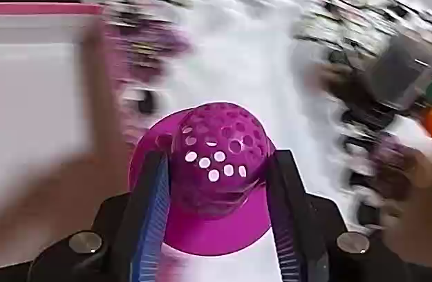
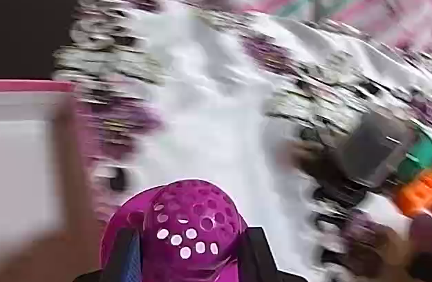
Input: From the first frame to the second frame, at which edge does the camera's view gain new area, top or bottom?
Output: Top.
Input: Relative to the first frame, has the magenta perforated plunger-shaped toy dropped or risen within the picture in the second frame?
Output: Dropped.
